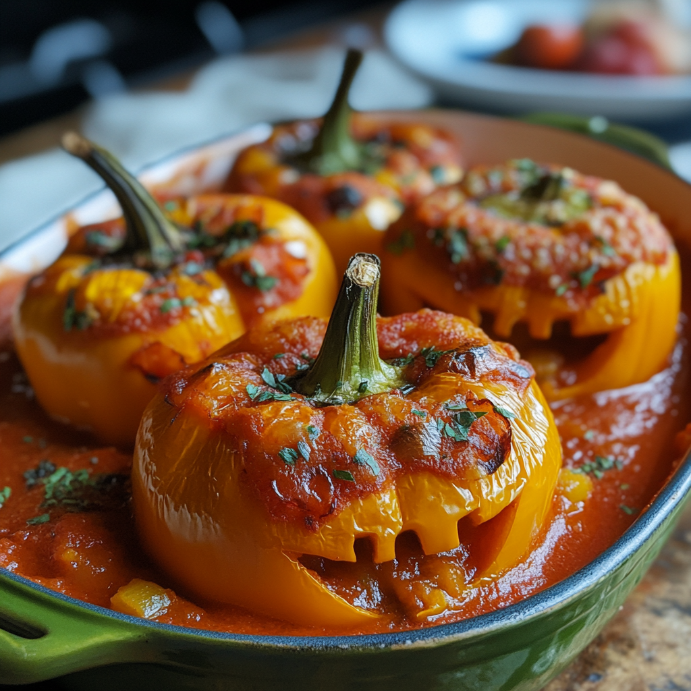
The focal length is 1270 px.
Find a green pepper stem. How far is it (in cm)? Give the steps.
Location: (351, 343)
Opposite edges: (341, 401), (368, 254)
Size in pixels = sqrt((368 - 341)**2 + (401 - 254)**2) = 149 px
True size ~ 3.2 cm
Depth = focal length * true size / size in pixels = 1270 * 3.2 / 149 = 27.3 cm
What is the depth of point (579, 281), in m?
0.332
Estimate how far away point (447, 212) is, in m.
0.356
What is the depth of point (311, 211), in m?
0.398
